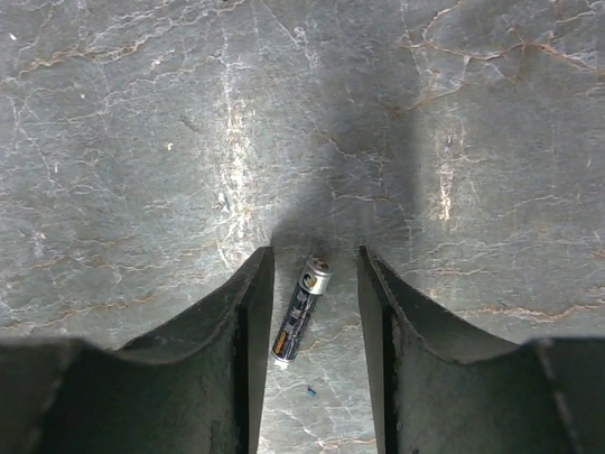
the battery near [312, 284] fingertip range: 0.9 cm.
